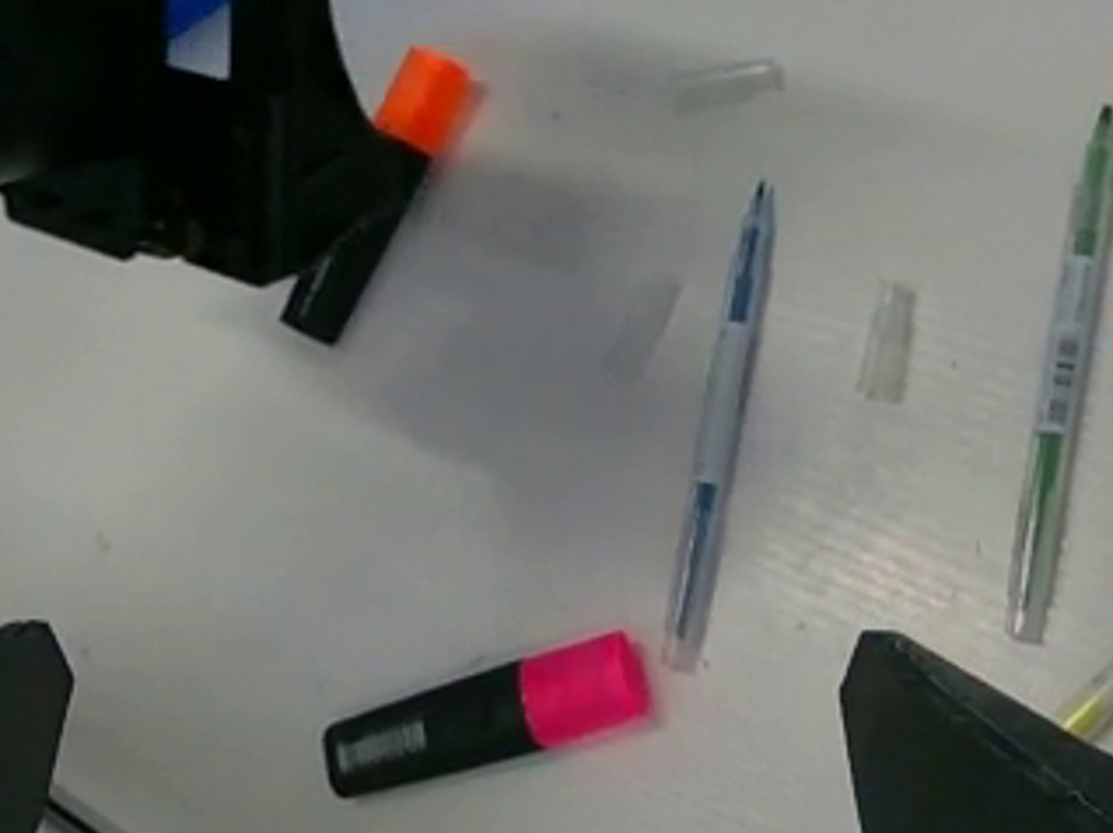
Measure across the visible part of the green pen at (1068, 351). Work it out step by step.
Physical span ≈ 14.4 cm
Edge pixels: (1021, 637), (1110, 106)
Apparent span = √((1110 - 1021)² + (637 - 106)²) = 538 px
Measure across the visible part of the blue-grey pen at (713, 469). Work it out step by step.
Physical span ≈ 14.4 cm
Edge pixels: (677, 666), (766, 187)
Apparent span = √((766 - 677)² + (666 - 187)²) = 487 px
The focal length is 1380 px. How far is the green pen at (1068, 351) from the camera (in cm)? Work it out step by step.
Depth = focal length · physical span / apparent span = 1380 · 14.4 / 538 = 36.9 cm
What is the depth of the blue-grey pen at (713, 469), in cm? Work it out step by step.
Depth = focal length · physical span / apparent span = 1380 · 14.4 / 487 = 40.8 cm
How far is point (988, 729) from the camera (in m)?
0.109
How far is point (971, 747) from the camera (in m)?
0.109
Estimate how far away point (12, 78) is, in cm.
29.6
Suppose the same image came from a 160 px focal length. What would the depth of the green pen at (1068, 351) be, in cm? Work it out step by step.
Depth = focal length · physical span / apparent span = 160 · 14.4 / 538 = 4.3 cm
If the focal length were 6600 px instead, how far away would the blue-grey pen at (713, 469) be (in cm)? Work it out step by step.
Depth = focal length · physical span / apparent span = 6600 · 14.4 / 487 = 195.2 cm
